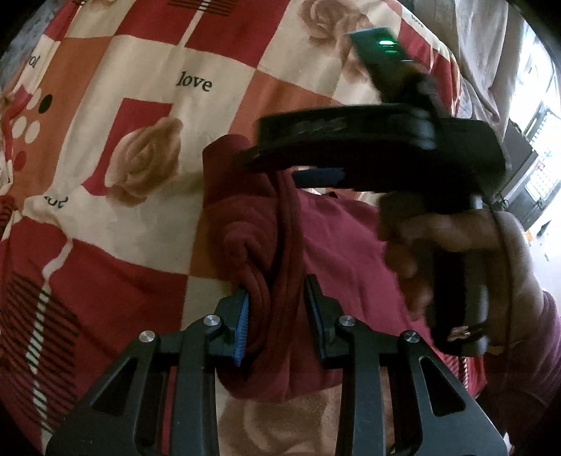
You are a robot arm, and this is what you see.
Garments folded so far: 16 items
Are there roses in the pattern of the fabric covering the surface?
Yes, the patterned fabric has roses on it.

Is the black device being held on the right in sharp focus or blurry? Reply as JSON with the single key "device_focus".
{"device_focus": "blurry"}

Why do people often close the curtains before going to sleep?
Closed curtains keep out light and give privacy, which makes it easier to sleep.

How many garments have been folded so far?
16 items

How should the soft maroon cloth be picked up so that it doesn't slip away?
Pinch a gathered fold of the cloth firmly between the fingers and lift it slowly.

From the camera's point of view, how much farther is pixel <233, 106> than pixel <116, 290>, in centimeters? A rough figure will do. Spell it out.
fourteen centimetres

